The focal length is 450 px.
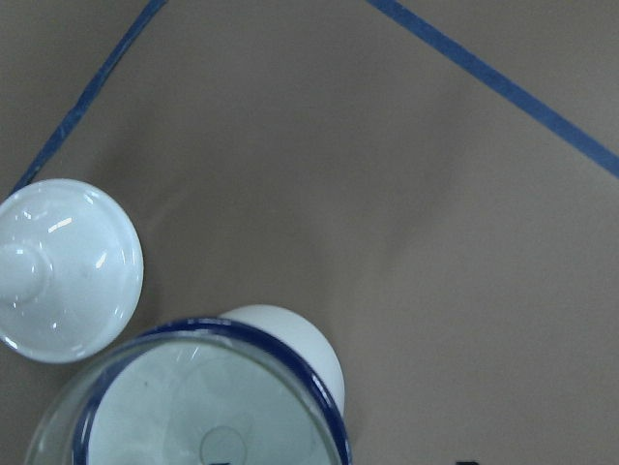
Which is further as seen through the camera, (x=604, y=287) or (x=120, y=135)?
(x=120, y=135)

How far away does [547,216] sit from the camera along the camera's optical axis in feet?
0.82

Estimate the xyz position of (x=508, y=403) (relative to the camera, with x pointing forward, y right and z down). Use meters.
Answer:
(0.250, 0.110, 0.094)

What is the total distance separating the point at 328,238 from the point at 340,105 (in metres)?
0.08

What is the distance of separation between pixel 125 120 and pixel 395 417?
0.794 ft

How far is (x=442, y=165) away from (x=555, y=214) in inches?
2.67

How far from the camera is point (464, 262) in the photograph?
0.26m

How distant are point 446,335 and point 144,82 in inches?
9.37

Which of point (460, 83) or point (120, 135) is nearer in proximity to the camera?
point (460, 83)

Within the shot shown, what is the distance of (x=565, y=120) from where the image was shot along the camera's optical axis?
0.826 feet

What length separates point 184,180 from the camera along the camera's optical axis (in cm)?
27.7

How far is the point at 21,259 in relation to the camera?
23.8cm

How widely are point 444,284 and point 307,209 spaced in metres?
0.09

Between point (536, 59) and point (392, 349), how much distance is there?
0.604ft

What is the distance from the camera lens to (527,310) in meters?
0.25

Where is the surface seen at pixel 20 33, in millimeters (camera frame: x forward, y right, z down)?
(293, -190, -132)

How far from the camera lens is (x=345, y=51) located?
26.8 cm

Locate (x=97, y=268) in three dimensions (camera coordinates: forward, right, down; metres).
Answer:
(0.255, -0.120, 0.019)

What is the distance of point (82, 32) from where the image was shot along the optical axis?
0.944ft

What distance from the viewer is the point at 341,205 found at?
265mm
